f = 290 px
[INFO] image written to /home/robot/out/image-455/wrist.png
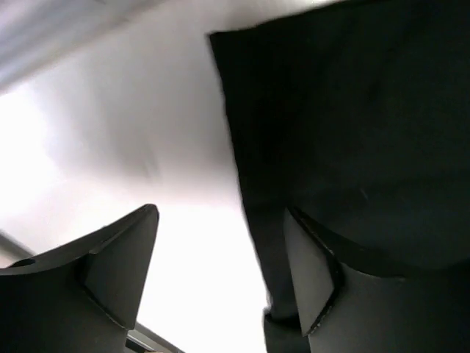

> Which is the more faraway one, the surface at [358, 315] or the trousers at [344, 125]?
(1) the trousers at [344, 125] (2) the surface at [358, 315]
1
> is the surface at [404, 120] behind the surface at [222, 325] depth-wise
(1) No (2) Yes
1
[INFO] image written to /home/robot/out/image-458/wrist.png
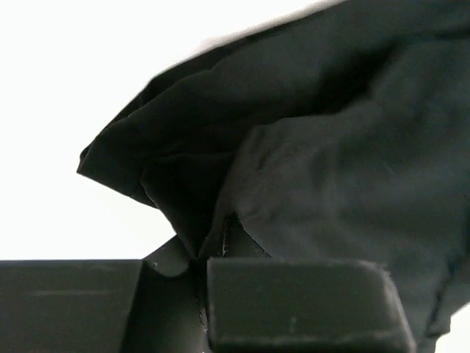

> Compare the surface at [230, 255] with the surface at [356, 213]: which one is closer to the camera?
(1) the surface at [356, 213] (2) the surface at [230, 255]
2
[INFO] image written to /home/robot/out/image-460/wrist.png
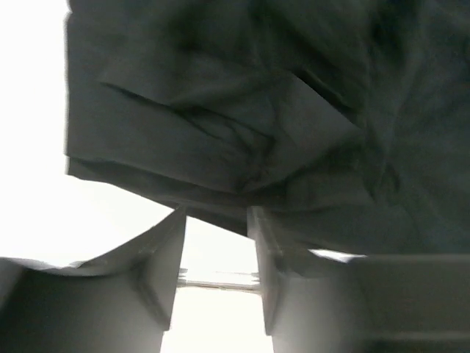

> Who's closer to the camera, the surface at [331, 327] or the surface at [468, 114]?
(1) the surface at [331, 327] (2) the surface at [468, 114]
1
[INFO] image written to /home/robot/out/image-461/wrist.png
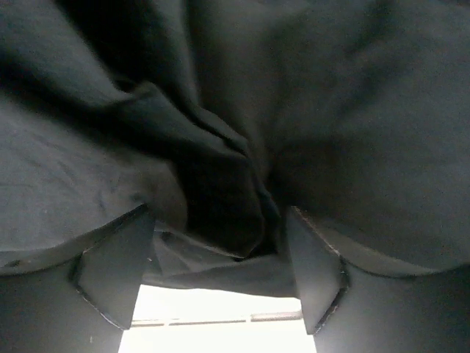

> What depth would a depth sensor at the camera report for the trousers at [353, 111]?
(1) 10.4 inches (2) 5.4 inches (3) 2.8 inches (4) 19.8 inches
2
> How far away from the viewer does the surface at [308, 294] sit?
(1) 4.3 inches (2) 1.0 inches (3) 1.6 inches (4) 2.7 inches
1
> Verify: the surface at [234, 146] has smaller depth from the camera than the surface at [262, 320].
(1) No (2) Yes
2
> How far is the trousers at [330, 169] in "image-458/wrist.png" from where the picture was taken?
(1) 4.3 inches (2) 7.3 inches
2
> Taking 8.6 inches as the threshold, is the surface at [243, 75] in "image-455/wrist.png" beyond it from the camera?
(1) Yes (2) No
2
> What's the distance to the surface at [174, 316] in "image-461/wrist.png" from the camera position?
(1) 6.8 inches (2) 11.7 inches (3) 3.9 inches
2
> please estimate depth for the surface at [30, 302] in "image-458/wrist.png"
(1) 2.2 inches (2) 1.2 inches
2
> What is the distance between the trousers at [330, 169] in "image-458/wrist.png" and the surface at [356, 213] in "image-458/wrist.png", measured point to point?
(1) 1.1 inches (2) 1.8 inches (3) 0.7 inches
2
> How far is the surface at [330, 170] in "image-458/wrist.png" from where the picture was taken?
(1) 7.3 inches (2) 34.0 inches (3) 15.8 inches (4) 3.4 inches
1
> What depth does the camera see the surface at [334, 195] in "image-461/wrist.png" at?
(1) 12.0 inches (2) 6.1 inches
2
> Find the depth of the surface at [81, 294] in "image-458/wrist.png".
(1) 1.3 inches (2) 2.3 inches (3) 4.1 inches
1
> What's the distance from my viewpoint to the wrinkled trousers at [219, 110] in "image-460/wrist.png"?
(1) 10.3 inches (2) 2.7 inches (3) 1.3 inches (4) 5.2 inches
1
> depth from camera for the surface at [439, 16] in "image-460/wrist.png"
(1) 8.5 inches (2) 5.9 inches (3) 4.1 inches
1
